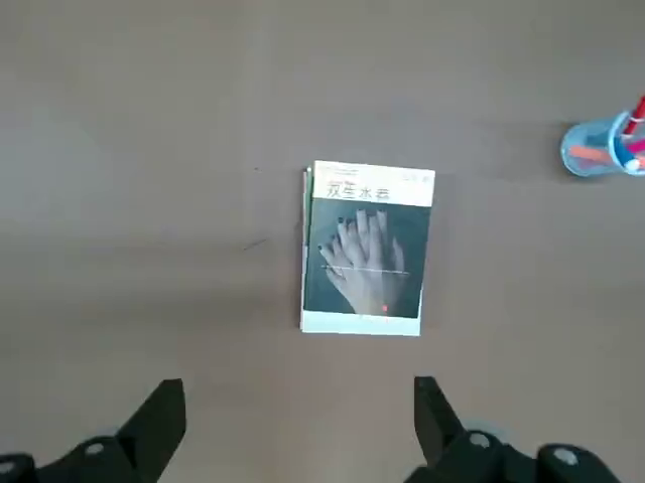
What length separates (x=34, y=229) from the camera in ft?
1.85

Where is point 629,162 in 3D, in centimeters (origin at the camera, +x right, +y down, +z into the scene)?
(40.3, -10.7, 51.1)

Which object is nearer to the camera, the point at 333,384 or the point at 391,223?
the point at 391,223

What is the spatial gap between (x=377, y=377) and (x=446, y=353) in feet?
0.39

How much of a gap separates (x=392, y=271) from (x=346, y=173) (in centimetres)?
15.1

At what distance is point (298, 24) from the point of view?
55.7cm

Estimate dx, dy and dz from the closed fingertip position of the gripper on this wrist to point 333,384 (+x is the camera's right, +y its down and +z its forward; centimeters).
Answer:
(2.3, 17.0, 46.2)

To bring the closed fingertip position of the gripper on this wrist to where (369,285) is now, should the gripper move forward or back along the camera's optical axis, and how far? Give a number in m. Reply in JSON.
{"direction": "forward", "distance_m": 0.402}

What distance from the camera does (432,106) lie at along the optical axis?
22.88 inches

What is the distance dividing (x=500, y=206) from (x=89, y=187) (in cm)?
61.7

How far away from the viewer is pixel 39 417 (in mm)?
594

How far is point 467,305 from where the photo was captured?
61.7cm

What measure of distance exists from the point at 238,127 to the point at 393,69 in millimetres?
243

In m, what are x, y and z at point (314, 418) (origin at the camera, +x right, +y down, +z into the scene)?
(-0.014, 0.280, 0.621)

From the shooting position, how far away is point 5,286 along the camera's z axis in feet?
1.87

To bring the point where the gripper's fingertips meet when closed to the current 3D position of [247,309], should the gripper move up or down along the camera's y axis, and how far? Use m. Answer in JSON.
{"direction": "down", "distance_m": 0.047}

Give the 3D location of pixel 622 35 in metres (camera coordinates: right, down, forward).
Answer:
(0.449, -0.313, 0.585)

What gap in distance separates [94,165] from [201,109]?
0.17 metres

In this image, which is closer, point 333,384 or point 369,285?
point 369,285

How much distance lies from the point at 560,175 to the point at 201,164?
1.804 feet

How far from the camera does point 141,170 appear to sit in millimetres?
566

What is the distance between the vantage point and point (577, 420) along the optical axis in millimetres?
648

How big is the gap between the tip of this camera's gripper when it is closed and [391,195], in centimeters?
41.0

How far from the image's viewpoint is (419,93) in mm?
578
